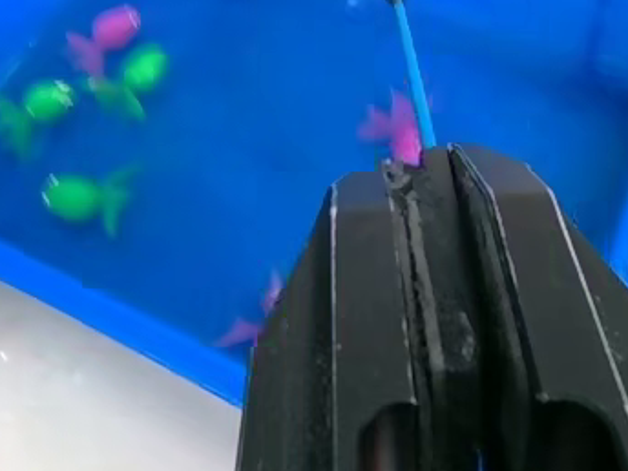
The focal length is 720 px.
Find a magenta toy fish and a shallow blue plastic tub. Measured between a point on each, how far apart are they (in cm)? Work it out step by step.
Magenta toy fish: at (112, 31), depth ≈ 33.3 cm
Shallow blue plastic tub: at (559, 41), depth ≈ 29.1 cm
Difference in the image plane ≈ 19.8 cm
Depth difference = 33.3 - 29.1 = 4.2 cm
Distance = √(difference in the image plane² + depth difference²) = √(19.8² + 4.2²) = 20.2 cm
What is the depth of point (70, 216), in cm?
29.0
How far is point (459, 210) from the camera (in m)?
0.077
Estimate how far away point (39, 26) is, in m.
0.320
